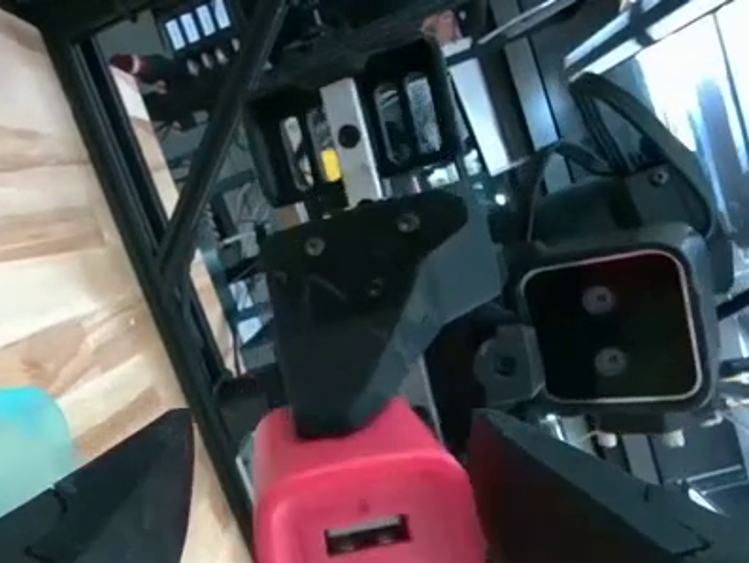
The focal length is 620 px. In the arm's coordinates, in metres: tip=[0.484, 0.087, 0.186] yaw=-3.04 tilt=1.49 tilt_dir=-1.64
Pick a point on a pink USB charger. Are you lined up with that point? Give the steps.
Pink USB charger: pixel (370, 545)
Spot straight below the gripper: (344, 440)
Error right in the picture ≈ 0.003 m
Error up in the picture ≈ -0.022 m
Picture right, in the arm's axes = (cos(yaw), sin(yaw)) = (cos(-3.04), sin(-3.04)) = (-0.995, -0.101)
Picture up, in the arm's axes = (-sin(yaw), cos(yaw)) = (0.101, -0.995)
Move = error right · picture right + error up · picture up = 0.003 · (-0.995, -0.101) + (-0.022) · (0.101, -0.995) = (-0.005, 0.022) m
Target = tip + move = (0.484, 0.087) + (-0.005, 0.022) = (0.479, 0.109) m
Length of the move = √((-0.005)² + 0.022²) = 0.023 m
Lined up (within 0.02 m)? 0.023 ≥ 0.02, so no
